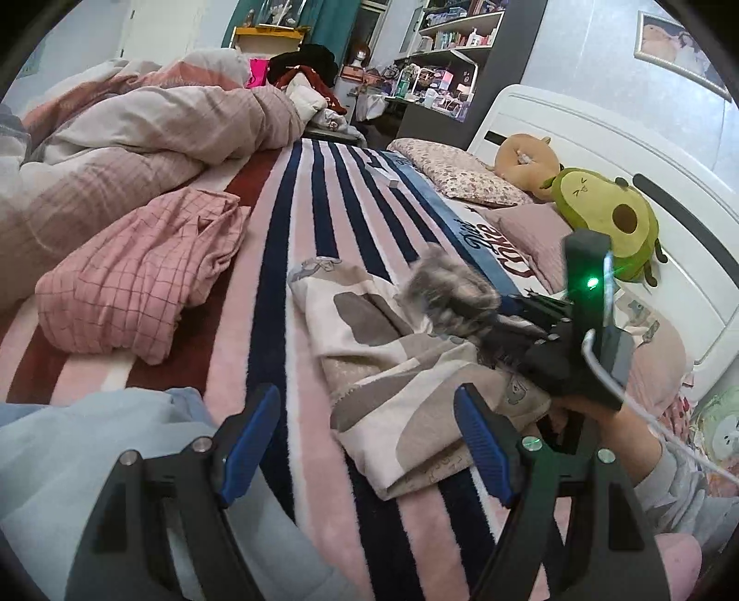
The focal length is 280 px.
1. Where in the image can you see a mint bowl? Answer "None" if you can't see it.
None
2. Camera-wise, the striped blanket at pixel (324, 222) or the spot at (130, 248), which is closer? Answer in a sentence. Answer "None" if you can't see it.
In the depth comparison of the striped blanket at pixel (324, 222) and the spot at (130, 248), the closer one is the spot at (130, 248).
